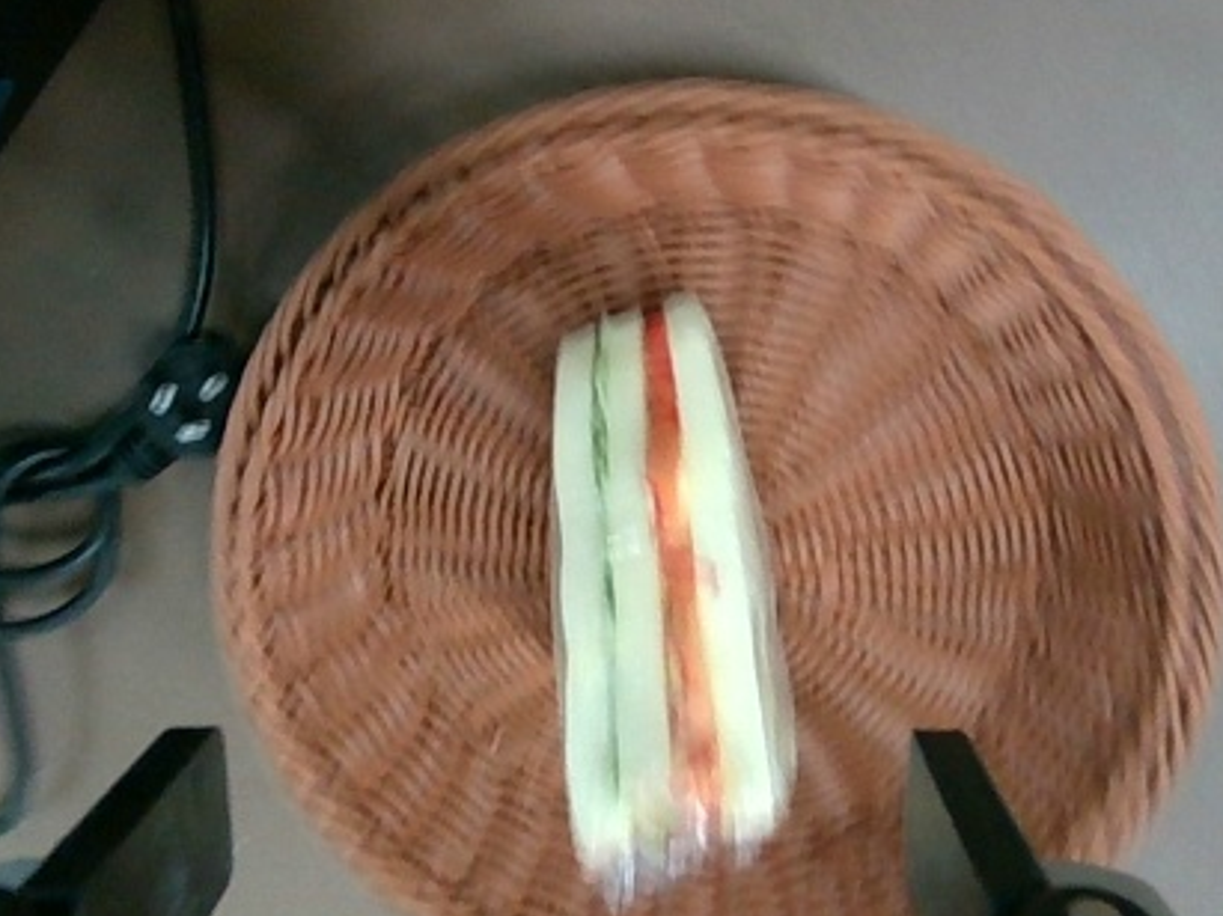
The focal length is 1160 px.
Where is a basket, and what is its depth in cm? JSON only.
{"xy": [986, 453], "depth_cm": 36.1}
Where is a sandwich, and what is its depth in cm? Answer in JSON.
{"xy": [665, 584], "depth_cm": 29.7}
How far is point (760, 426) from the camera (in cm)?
36.4
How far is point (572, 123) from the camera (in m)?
0.314
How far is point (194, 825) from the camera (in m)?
0.138
